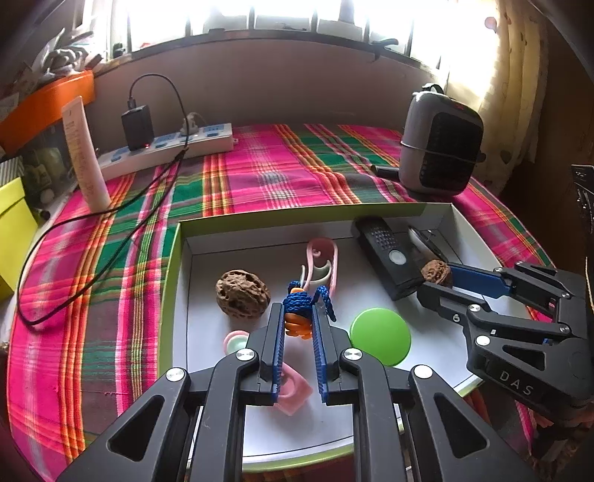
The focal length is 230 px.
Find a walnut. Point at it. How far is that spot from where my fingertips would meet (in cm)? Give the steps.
Where the fingertips would meet: at (296, 311), depth ≈ 13.1 cm
Walnut: at (243, 293), depth ≈ 11.8 cm
Forward = object depth − fingertip depth = 11.8 − 13.1 = -1.3 cm
Right of the fingertips ≈ -2.8 cm
Down from the fingertips ≈ -1.3 cm
Straight-line distance = √(forward² + right² + down²) = √((-1.3)² + (-2.8)² + (-1.3)²) = 3.3 cm
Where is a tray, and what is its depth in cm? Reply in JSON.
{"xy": [178, 281], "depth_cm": 12.8}
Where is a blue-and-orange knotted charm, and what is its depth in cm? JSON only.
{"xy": [299, 309], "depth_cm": 11.7}
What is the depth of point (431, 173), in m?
0.23
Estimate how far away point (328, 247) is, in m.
0.16
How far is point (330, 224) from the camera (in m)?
0.17
